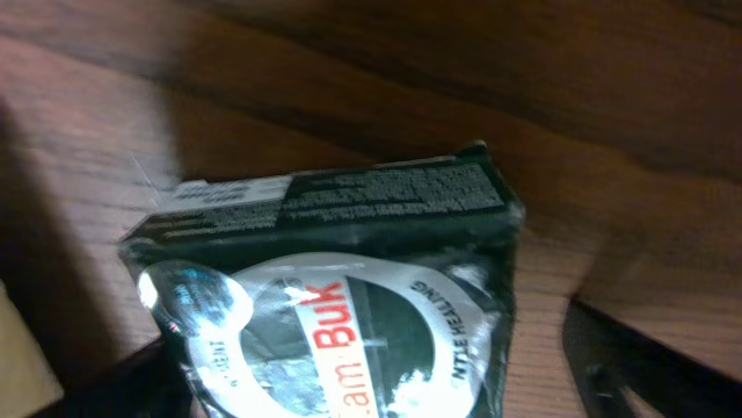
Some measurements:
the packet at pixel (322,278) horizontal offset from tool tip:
0.6 centimetres to the left.
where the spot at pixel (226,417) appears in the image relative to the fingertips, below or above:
Below.
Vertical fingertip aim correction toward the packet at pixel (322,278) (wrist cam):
Up.
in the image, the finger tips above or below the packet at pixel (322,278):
Below.
